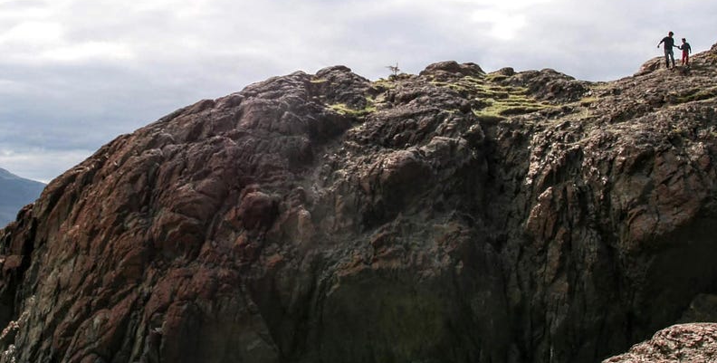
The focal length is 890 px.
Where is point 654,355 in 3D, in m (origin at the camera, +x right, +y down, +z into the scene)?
(4.29, 2.54, 13.25)

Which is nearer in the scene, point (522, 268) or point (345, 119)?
point (522, 268)

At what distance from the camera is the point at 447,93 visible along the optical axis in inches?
1407

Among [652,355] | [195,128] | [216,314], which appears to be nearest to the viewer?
[652,355]

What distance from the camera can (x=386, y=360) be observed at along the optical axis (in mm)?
26996

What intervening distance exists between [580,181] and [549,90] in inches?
348

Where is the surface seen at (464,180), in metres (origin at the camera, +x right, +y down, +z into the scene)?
(3.58, -0.03, 30.48)

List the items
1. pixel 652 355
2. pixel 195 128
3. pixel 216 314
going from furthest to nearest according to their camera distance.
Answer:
pixel 195 128
pixel 216 314
pixel 652 355

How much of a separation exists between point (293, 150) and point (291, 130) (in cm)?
110

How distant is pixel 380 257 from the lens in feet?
91.5

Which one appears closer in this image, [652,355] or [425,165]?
[652,355]

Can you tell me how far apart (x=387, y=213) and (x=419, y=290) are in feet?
10.8

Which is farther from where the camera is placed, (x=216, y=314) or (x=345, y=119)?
(x=345, y=119)

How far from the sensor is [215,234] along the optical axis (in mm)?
28467

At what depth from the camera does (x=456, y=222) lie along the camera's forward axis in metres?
28.8

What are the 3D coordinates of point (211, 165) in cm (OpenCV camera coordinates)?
(-503, -55, 3030)

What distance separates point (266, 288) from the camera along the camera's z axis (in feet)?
90.4

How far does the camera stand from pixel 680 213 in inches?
1046

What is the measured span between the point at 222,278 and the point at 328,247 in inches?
141

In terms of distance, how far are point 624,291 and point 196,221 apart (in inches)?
527

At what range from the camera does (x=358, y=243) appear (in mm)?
28490

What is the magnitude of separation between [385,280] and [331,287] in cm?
166

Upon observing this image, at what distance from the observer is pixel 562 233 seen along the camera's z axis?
1117 inches
